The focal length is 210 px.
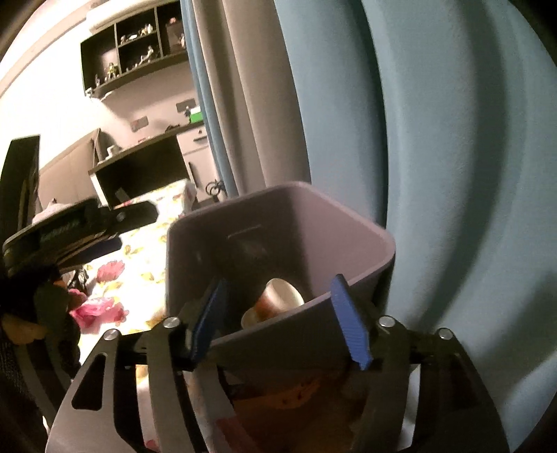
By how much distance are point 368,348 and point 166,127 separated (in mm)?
2062

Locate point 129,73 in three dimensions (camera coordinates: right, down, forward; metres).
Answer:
(-1.141, -1.194, 1.033)

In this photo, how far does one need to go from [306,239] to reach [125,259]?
0.34 meters

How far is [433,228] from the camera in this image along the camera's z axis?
12.6 cm

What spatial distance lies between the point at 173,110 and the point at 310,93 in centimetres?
184.7

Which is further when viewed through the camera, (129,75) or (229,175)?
(129,75)

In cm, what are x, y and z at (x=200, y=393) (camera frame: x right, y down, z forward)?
(-6.7, 14.4, 13.8)

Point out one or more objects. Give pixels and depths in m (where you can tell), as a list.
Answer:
- apple cup [279, 300]: 0.336 m
- white cup [251, 319]

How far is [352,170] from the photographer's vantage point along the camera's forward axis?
22.8 centimetres

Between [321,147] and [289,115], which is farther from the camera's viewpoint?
[289,115]

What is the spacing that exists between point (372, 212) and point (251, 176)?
1.029 feet

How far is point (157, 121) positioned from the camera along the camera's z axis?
1525 mm

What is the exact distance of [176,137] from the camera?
4.157 feet

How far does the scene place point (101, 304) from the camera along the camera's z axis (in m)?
0.23

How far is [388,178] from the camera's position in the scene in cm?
18.9

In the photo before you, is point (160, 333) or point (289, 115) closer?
point (160, 333)

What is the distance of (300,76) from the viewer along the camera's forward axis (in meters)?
0.22

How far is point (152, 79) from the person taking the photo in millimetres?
1310
